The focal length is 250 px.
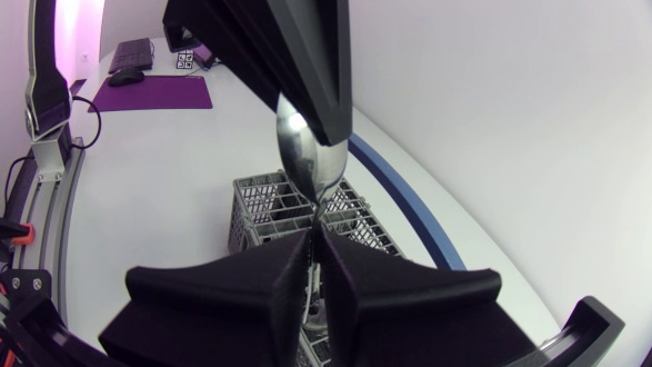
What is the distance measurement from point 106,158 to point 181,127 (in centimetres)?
19.6

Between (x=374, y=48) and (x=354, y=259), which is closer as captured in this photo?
(x=354, y=259)

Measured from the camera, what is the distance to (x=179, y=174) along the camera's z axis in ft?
1.274

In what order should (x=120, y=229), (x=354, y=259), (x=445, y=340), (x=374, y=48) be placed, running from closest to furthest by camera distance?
(x=445, y=340) < (x=354, y=259) < (x=120, y=229) < (x=374, y=48)

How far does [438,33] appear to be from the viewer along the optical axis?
640mm

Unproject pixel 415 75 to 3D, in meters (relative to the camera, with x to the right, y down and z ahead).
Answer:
(0.302, -0.355, 0.746)

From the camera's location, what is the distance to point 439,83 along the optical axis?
686mm

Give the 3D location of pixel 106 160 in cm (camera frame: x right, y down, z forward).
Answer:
(-39.9, -3.4, 32.9)

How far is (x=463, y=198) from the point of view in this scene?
678 mm

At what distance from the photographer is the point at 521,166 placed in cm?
52.2

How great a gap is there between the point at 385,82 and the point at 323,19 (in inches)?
34.44

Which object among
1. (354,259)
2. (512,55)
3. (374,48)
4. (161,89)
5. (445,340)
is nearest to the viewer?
(445,340)

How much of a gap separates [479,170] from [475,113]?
0.162 meters

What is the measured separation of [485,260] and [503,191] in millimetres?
202

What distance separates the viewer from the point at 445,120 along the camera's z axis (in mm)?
692

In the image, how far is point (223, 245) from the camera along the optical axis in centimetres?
32.6

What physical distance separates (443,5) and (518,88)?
35.8 centimetres

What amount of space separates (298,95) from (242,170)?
0.426m

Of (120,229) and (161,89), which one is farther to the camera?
(161,89)

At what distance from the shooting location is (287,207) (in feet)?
0.863

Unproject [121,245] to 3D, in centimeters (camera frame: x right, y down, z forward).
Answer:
(-27.1, 8.8, 24.9)

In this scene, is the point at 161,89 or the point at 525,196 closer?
the point at 525,196

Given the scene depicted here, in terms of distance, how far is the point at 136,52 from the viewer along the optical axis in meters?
0.680
